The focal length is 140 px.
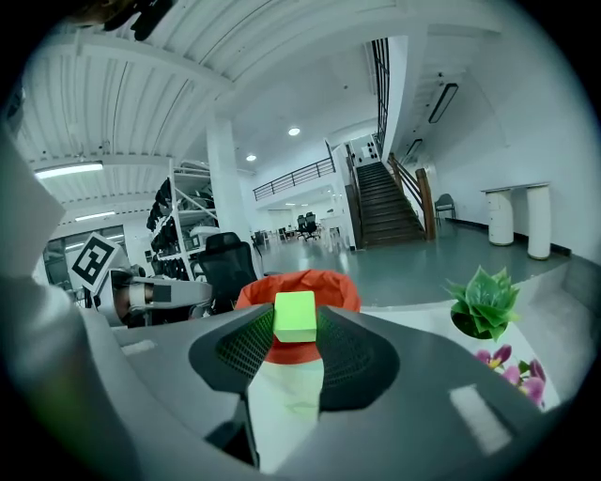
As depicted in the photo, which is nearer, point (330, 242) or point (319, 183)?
point (330, 242)

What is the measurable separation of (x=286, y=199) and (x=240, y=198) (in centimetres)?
437.2

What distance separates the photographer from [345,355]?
0.071 m

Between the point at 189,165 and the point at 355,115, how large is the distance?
5.407 m

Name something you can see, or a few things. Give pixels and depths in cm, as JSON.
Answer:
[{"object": "light green block", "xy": [294, 316], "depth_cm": 10.5}, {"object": "container", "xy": [298, 287], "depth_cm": 27.6}]

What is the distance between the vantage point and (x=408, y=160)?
3330mm

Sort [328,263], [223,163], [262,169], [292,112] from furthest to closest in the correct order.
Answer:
[262,169], [292,112], [328,263], [223,163]

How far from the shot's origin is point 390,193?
317.8 centimetres

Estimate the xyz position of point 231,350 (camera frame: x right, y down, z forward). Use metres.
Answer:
(-0.037, 0.062, 0.060)

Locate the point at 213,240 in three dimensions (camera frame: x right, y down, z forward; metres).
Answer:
(-0.806, 0.046, 1.228)

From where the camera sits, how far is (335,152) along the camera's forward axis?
2543mm

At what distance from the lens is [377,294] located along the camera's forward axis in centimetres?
122.4

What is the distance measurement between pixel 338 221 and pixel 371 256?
1.001 meters

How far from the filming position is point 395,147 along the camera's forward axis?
288.5 centimetres

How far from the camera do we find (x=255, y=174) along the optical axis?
6.212m

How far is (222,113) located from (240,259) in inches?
76.08

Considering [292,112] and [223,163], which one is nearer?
[223,163]

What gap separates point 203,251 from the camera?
1.206m
